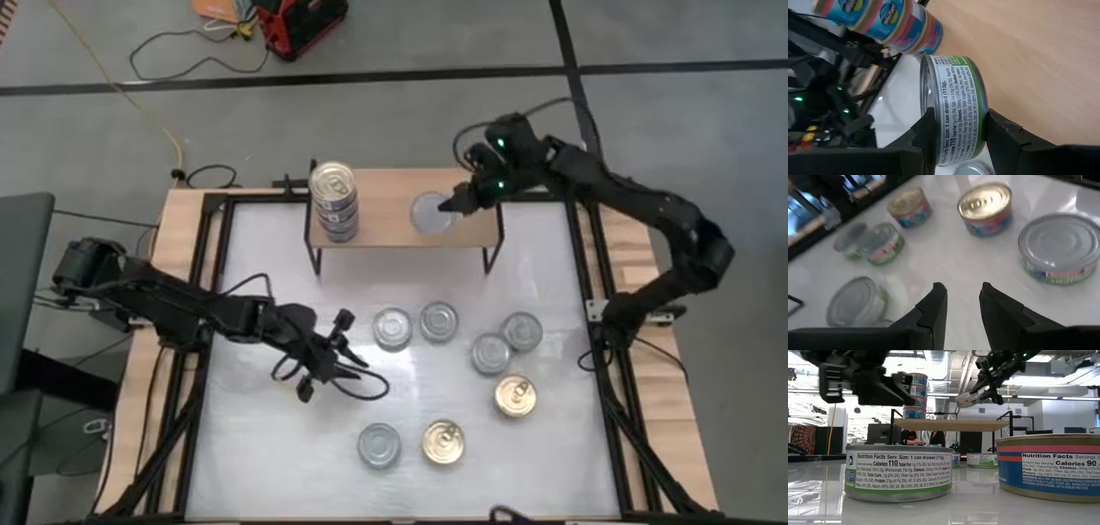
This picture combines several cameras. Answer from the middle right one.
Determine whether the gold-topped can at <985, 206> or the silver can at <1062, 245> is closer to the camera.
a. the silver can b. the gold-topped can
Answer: a
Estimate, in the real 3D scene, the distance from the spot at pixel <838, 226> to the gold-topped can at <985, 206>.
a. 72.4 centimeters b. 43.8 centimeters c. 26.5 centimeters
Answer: b
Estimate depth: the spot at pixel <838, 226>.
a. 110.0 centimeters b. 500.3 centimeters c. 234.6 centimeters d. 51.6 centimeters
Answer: d
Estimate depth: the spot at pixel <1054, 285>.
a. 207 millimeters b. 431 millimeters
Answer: a
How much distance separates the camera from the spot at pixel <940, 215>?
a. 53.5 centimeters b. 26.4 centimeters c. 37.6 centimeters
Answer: c
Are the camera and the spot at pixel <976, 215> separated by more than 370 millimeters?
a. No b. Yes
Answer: a
